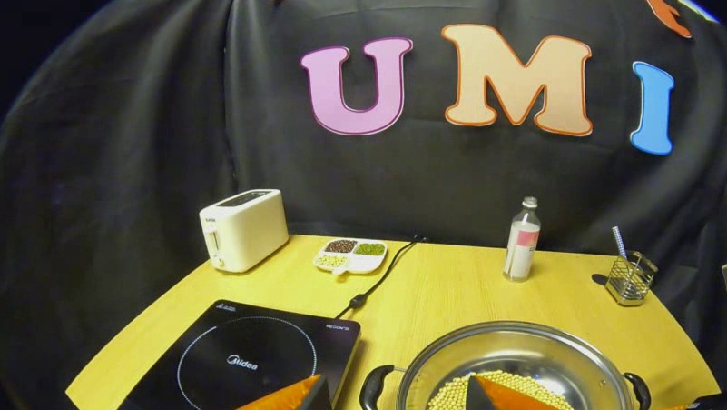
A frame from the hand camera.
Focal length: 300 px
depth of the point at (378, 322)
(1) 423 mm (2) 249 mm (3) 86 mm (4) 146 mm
1

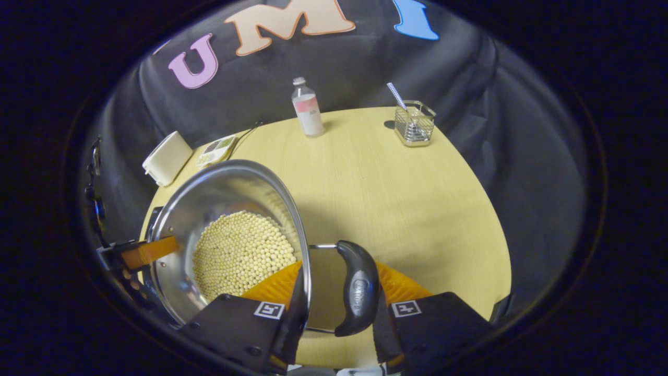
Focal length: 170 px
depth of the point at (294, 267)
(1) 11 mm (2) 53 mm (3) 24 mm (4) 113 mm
4

